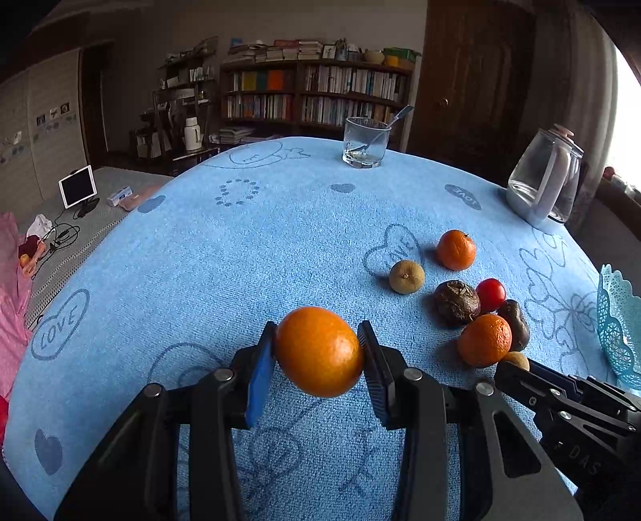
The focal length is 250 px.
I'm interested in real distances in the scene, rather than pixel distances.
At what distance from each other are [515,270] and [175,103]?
2.23 meters

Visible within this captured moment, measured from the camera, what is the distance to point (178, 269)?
0.566ft

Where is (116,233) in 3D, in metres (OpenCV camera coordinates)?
(-0.208, -0.032, 0.191)

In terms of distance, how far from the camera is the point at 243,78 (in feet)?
5.41

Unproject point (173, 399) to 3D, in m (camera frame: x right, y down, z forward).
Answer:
(-0.049, 0.046, 0.063)

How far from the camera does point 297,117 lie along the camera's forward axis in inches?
66.61

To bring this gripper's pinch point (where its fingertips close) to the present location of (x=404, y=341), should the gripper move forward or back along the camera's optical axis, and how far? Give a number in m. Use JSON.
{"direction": "forward", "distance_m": 0.021}

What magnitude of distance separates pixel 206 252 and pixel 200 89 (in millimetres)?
2830

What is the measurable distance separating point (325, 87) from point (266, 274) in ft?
6.08

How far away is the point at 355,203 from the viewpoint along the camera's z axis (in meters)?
0.27

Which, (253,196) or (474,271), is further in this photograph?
(253,196)

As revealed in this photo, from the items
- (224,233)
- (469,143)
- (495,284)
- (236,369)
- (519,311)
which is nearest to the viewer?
(236,369)

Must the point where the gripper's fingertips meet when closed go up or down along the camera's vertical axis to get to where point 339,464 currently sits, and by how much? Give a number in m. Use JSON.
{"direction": "down", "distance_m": 0.065}

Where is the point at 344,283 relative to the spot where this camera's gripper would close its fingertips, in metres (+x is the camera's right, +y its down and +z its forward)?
(0.021, -0.020, 0.054)

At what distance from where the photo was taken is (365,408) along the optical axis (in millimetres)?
117

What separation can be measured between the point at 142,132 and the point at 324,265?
3598mm

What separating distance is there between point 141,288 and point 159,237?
0.06 metres

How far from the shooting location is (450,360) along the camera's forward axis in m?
0.14

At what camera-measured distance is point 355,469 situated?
9.0cm

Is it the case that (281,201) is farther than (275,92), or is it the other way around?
(275,92)

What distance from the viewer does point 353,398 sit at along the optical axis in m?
0.12

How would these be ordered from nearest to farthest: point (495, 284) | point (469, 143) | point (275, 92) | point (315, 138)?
point (495, 284) < point (315, 138) < point (469, 143) < point (275, 92)

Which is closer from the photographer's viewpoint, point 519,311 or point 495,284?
point 519,311

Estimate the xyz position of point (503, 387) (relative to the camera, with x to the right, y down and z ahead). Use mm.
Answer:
(114, 76, 105)

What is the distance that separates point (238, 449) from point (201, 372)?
0.161 feet

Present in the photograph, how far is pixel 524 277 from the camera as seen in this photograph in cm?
20.8

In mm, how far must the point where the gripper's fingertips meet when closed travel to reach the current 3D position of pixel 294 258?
80
